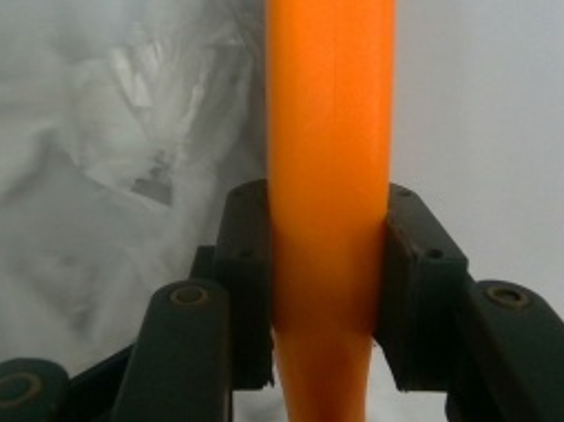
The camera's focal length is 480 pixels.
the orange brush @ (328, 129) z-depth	3 in
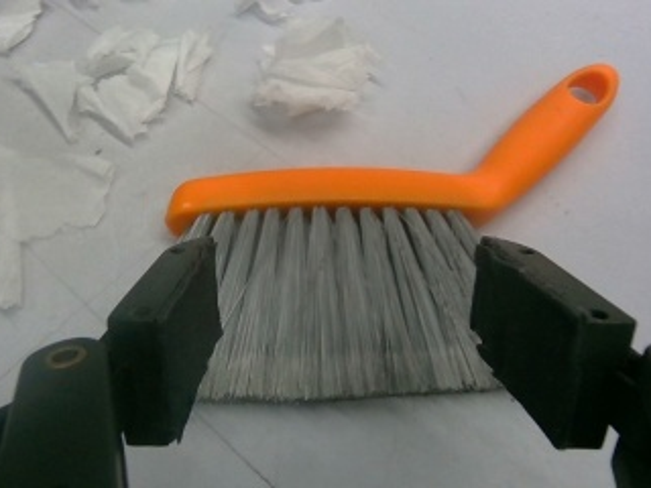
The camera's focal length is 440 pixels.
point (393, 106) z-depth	8 in
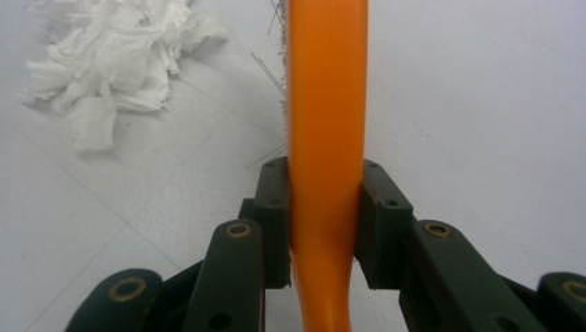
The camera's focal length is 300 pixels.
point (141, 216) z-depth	7 in
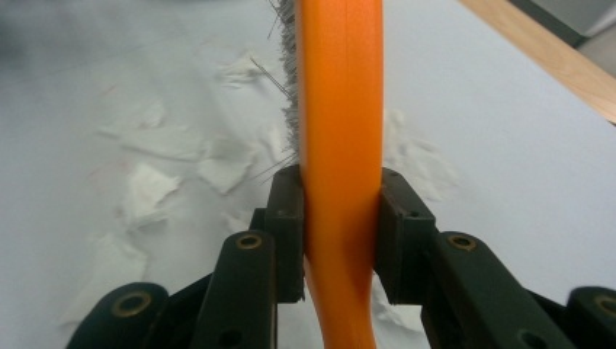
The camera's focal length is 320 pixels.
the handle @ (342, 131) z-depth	3 in
